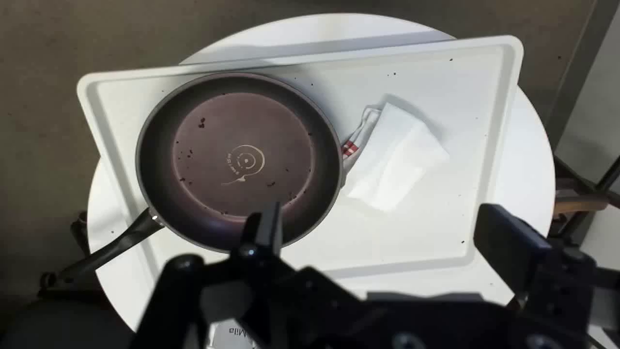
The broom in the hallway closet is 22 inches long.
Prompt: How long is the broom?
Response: 22 inches

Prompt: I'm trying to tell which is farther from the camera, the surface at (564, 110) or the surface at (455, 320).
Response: The surface at (564, 110).

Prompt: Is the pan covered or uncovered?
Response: Uncovered

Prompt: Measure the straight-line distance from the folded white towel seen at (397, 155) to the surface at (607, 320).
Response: About 493mm.

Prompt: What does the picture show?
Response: A dark frying pan with small dark crumbs in it and a crumpled white cloth or tissue sit on a white tray on a round white table, with black gripper parts in the foreground.

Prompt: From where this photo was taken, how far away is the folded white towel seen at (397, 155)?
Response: About 599mm.

